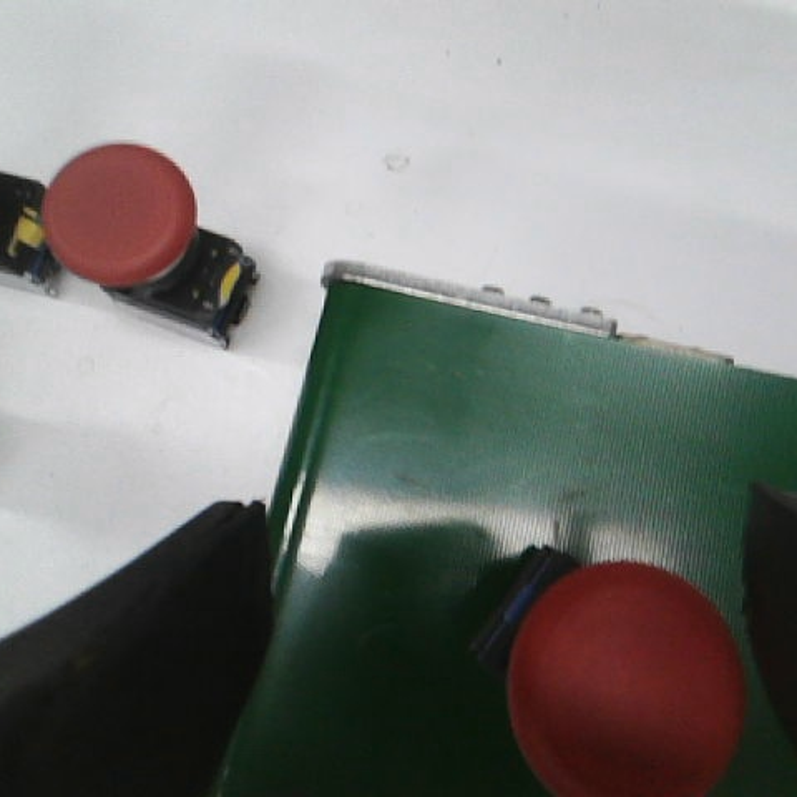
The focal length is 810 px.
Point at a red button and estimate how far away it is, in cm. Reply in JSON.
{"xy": [118, 203], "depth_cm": 21.4}
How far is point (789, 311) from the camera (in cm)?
29.7
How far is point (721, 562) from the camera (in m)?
0.208
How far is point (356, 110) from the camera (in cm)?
30.4
